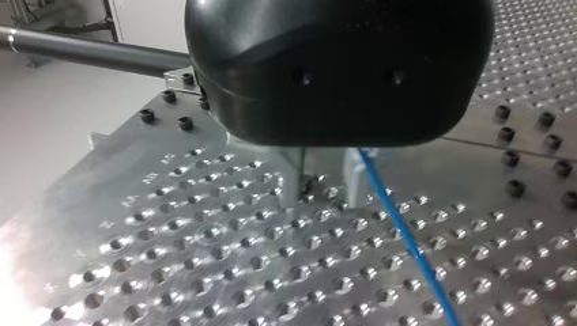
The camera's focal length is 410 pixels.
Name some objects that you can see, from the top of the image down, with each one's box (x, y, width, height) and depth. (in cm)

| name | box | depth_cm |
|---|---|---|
| black tube | [0, 26, 191, 51] | 44.1 |
| metal bracket | [165, 67, 36, 29] | 33.8 |
| black bolt | [182, 73, 13, 13] | 33.3 |
| black bolt | [162, 90, 15, 13] | 31.0 |
| black bolt | [495, 106, 15, 15] | 30.4 |
| black bolt | [140, 109, 15, 15] | 28.7 |
| black bolt | [538, 113, 17, 15] | 29.7 |
| black bolt | [178, 117, 15, 15] | 28.1 |
| black bolt | [498, 126, 18, 17] | 28.1 |
| black bolt | [544, 134, 19, 17] | 27.6 |
| black bolt | [501, 151, 19, 16] | 25.8 |
| black bolt | [553, 160, 20, 18] | 25.2 |
| black bolt | [506, 179, 19, 19] | 23.6 |

